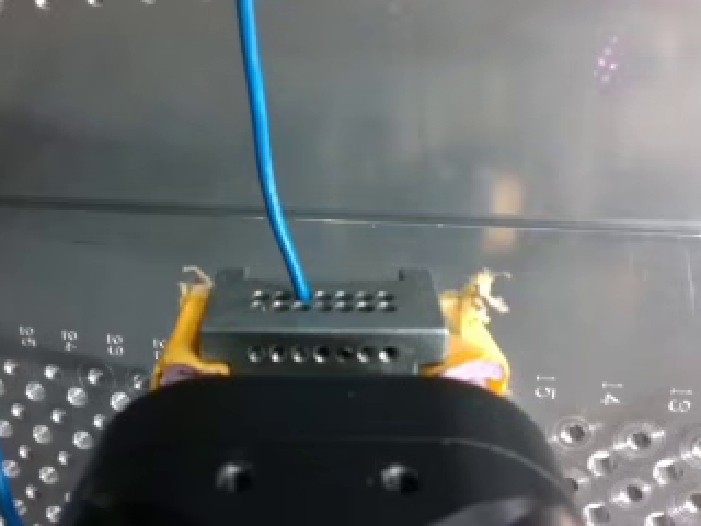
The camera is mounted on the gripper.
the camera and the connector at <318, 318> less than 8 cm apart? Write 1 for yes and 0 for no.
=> 0
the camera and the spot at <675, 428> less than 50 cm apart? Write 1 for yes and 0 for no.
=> 1
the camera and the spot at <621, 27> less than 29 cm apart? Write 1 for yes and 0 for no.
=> 1
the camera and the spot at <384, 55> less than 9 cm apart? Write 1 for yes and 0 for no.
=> 0
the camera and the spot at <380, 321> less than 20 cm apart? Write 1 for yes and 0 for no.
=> 1
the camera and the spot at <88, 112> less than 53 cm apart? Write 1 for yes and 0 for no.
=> 1
